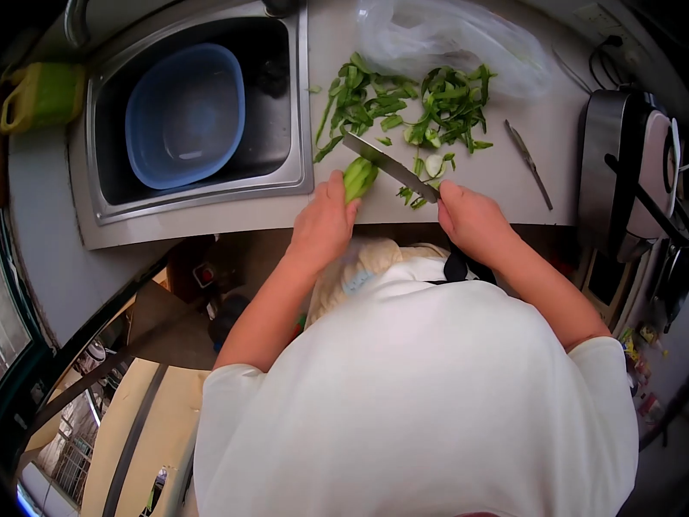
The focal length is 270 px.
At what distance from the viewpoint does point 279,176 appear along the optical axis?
39.2 centimetres

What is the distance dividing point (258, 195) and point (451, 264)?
0.31 meters

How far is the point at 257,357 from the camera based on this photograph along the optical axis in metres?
0.30

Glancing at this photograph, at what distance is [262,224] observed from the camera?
40.9cm

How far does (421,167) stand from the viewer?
38.9 cm

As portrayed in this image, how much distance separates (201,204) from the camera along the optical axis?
1.325 feet

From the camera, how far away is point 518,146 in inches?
14.37

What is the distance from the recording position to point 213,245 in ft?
3.59

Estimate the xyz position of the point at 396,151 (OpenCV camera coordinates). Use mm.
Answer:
(79, -165, 379)

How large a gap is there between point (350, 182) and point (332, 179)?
0.085ft

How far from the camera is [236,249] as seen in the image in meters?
1.21

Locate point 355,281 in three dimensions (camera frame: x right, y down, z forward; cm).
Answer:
(1.6, 3.3, 38.3)

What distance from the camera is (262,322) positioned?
1.036 feet

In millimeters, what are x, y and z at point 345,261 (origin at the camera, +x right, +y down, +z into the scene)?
(2, 5, 459)
